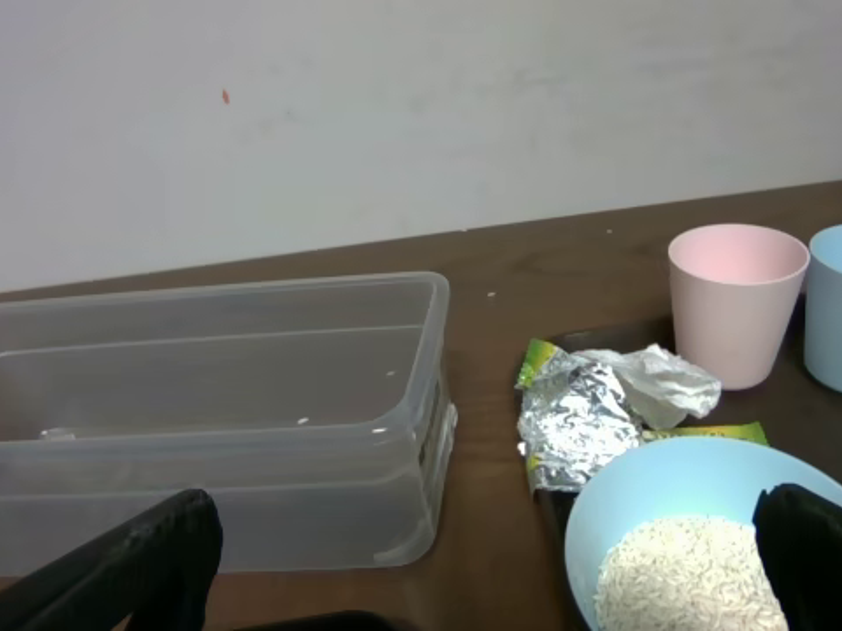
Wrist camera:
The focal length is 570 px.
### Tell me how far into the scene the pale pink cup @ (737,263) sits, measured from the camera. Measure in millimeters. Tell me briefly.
The range from the camera to the pale pink cup @ (737,263) is 356 millimeters.

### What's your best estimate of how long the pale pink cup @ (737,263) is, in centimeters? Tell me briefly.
The actual length of the pale pink cup @ (737,263) is close to 10.0 centimeters.

